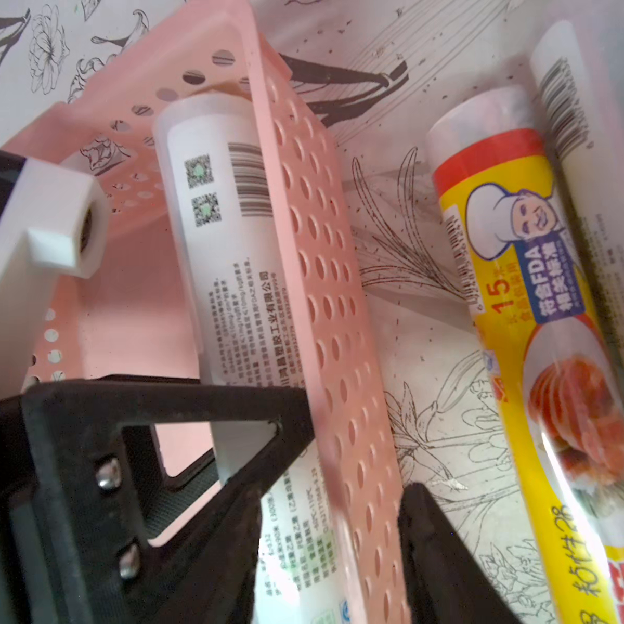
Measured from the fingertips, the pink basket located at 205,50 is 14.1 centimetres away.
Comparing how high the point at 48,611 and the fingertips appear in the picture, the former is lower.
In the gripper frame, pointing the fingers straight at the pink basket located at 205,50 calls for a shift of 4.5 centimetres left and 10.7 centimetres up.
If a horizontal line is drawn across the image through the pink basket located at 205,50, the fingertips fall below it.
